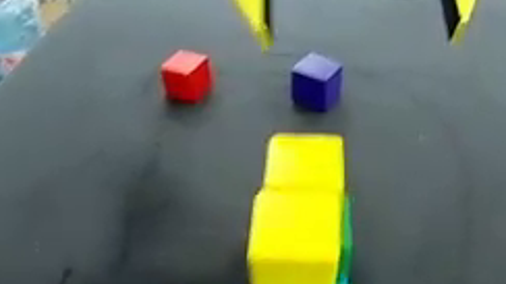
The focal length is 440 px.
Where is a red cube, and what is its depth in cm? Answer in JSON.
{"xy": [183, 73], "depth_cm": 33.2}
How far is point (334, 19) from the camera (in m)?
0.45
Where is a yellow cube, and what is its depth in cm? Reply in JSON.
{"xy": [295, 241], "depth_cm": 14.9}
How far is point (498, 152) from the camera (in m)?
0.30
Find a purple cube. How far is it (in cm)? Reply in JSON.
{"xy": [318, 75], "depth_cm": 31.7}
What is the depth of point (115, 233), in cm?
26.7
